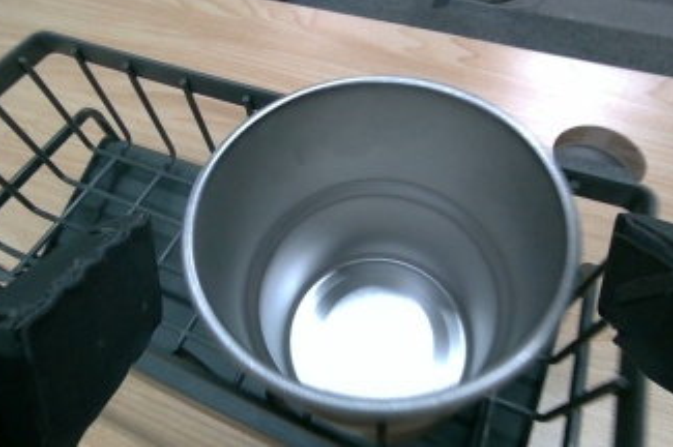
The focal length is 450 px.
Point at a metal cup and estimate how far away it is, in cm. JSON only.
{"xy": [456, 253], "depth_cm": 13.4}
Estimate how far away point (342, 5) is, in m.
1.482
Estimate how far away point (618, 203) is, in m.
0.128
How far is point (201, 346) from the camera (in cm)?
19.0
